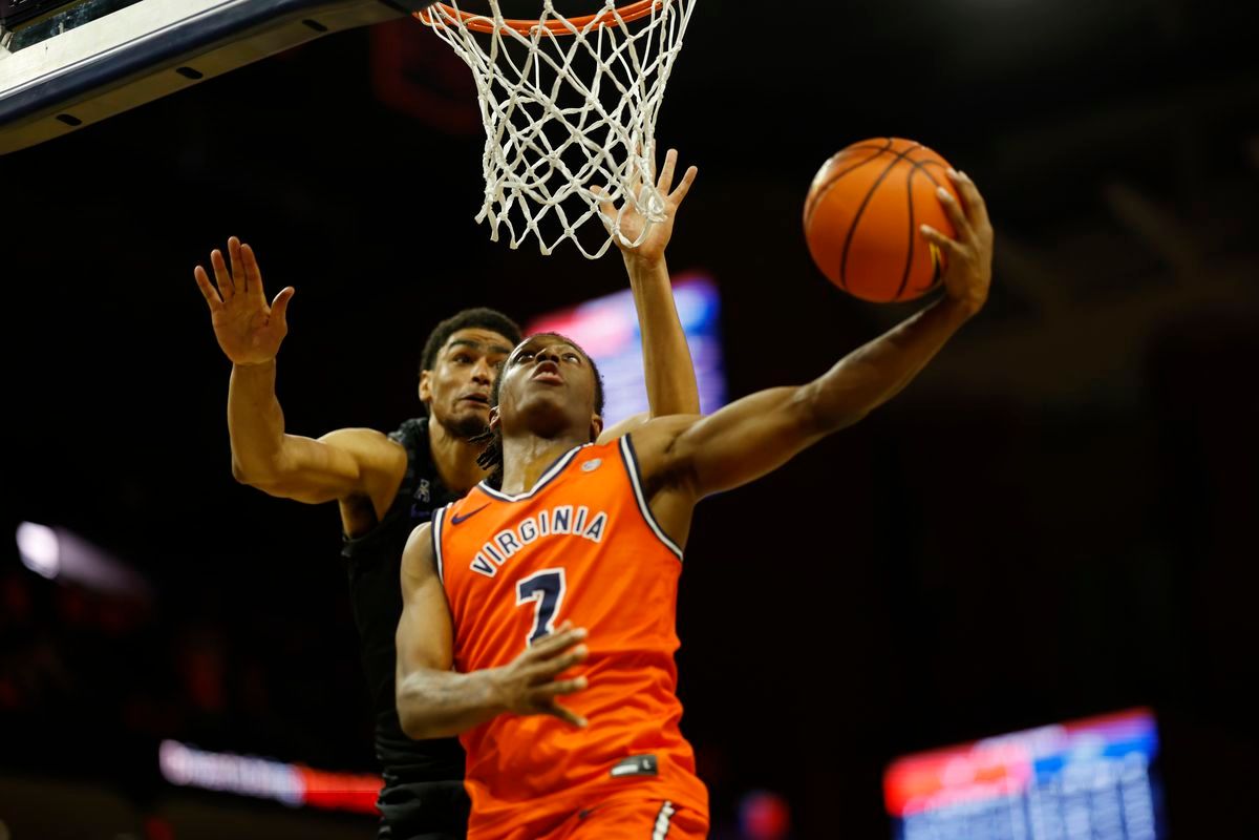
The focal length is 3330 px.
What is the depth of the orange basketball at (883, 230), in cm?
624.6
